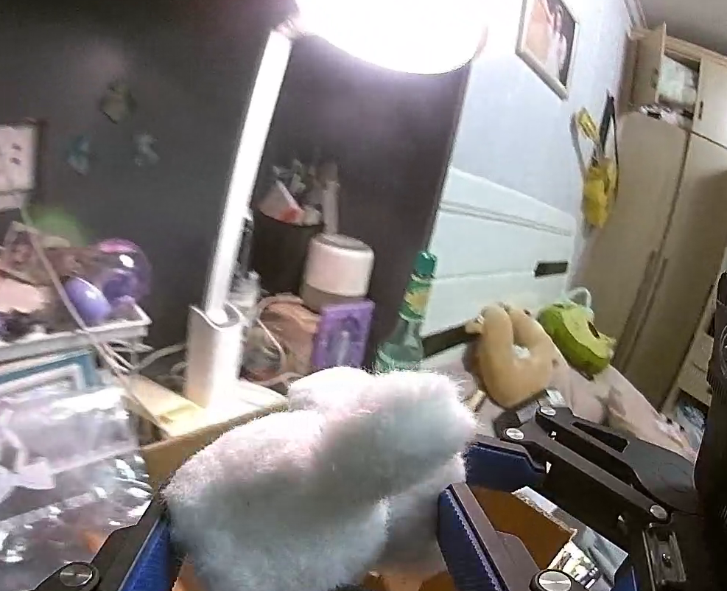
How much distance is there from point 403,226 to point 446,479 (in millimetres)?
539

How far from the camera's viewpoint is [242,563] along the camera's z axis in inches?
3.34

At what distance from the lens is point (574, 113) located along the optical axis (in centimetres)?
164.3

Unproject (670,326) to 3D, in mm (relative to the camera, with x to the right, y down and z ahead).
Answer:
(1805, 91, 2217)

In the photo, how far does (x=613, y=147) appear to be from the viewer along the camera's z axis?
2089mm

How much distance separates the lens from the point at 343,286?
605 mm

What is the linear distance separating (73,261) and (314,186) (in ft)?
1.199

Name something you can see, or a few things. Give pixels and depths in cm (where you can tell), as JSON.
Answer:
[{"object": "white desk lamp", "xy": [231, 326], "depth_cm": 47.3}, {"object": "clear plastic bag", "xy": [16, 482]}]

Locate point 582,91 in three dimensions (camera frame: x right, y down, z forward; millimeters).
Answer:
(945, -904, 1649)

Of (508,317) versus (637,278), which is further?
(637,278)

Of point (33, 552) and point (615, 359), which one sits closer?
point (33, 552)

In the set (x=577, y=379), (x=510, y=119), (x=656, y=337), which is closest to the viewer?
(x=510, y=119)

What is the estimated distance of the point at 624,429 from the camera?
1265 mm

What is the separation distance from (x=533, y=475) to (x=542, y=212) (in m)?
1.381

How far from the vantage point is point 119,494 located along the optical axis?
310 mm

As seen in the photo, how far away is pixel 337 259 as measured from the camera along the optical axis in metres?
0.597

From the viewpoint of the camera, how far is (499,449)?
0.143 metres

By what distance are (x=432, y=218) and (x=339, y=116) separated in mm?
218
